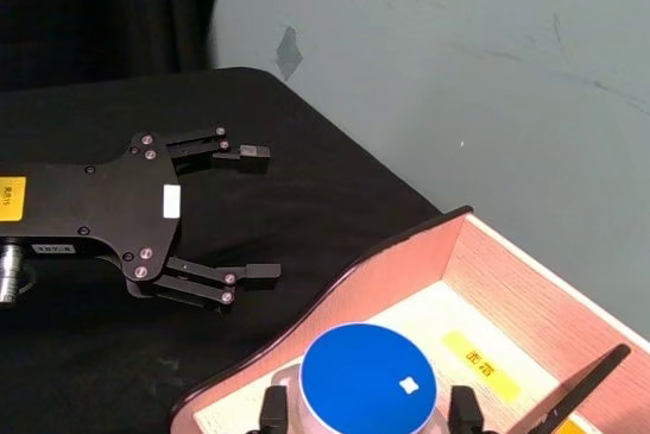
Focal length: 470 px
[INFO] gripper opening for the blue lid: 45 mm
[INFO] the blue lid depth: 155 mm
